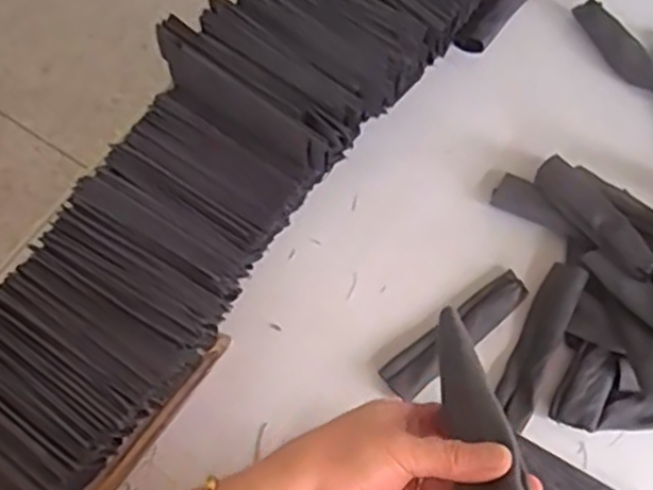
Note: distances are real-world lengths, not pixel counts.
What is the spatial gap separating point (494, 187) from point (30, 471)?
1.508 feet

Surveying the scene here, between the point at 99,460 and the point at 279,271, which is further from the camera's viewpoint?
the point at 279,271

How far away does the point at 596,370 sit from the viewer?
2.085 feet

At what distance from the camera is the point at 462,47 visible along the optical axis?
0.773 meters

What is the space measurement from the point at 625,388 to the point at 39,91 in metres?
1.435

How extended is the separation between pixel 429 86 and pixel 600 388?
0.328m

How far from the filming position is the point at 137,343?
62.4cm

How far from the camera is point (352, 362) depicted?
66.0cm

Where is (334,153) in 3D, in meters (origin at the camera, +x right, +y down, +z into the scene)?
(0.008, -0.081, 0.721)

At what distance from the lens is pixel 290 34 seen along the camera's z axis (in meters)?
0.690

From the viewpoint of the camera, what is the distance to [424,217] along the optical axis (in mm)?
720

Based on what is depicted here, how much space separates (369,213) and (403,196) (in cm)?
3.6

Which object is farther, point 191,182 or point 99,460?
point 191,182

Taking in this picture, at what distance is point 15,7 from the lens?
181.5 cm

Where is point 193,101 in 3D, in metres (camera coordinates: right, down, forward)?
(-0.117, -0.125, 0.720)

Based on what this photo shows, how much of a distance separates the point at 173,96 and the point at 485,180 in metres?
0.291

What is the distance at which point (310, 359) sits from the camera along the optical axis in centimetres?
66.2

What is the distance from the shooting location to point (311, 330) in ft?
2.212

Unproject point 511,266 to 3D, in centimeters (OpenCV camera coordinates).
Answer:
(16.5, 1.9, 69.3)

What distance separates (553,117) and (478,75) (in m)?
0.083
